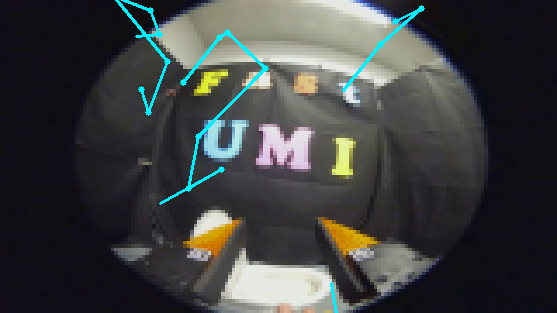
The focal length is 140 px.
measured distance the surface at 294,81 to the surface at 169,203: 161 centimeters
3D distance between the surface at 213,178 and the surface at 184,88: 104 centimeters
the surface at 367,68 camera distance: 113 centimeters
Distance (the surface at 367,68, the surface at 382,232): 204 centimeters
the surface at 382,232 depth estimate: 71 centimeters
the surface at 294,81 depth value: 99 centimeters
